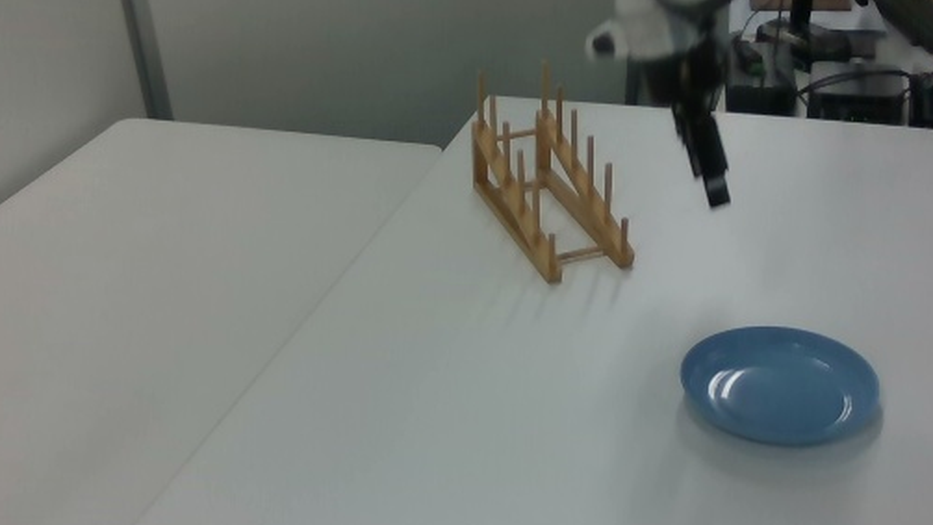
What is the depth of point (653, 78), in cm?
112.6
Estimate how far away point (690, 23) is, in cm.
107.9
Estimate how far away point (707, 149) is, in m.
1.113
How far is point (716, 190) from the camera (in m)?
1.150
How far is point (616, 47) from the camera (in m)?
1.139
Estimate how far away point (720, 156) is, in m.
1.115
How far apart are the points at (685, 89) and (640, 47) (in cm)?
6.1
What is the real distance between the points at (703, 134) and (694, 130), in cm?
1.0
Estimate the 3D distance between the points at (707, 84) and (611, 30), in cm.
11.0
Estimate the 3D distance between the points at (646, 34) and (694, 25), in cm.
4.6
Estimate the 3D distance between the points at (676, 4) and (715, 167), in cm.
19.8
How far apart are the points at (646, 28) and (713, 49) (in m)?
0.078
